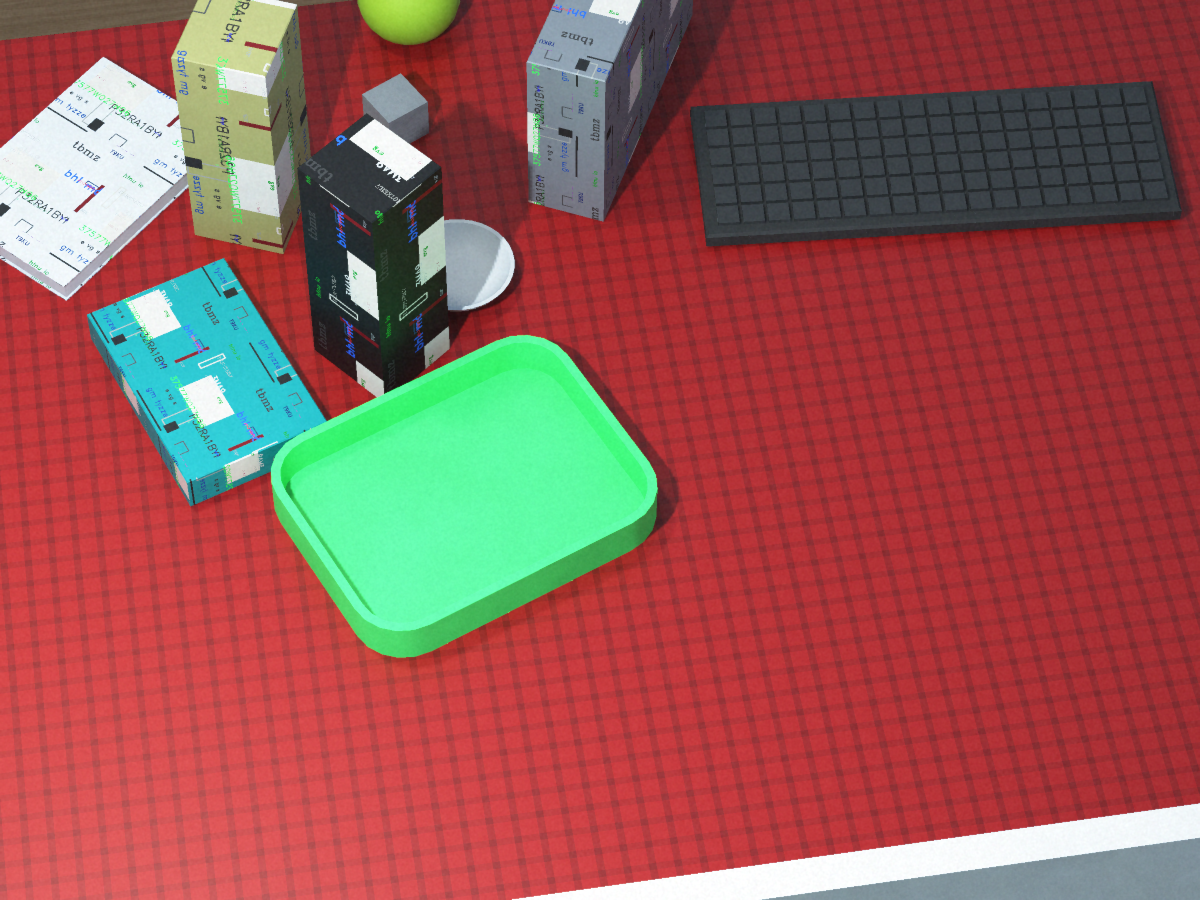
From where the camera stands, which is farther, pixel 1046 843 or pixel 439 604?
pixel 439 604

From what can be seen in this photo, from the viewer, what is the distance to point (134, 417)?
8.399 ft

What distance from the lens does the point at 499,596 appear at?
244.2 cm

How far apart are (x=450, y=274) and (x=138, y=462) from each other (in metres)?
0.277

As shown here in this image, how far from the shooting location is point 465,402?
2.566m

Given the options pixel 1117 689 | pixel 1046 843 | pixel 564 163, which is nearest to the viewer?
pixel 1046 843

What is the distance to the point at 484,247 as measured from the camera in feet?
8.670

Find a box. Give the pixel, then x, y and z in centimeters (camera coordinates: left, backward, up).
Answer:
[204,379], at (28.3, -254.3, 5.0)

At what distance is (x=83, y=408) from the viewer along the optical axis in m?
2.564

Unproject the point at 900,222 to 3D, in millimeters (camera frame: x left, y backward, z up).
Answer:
(-224, -2653, 170)

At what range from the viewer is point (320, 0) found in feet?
13.191

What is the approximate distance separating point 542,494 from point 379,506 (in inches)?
4.55

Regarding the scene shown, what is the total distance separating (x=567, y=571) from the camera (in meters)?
2.468

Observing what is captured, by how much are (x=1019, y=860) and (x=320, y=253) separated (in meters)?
0.831

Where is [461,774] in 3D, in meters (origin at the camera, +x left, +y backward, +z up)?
(0.093, -2.388, -0.218)

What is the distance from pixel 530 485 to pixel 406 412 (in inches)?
4.23

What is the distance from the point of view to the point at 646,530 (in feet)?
8.180

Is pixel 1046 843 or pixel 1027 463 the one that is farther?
pixel 1027 463
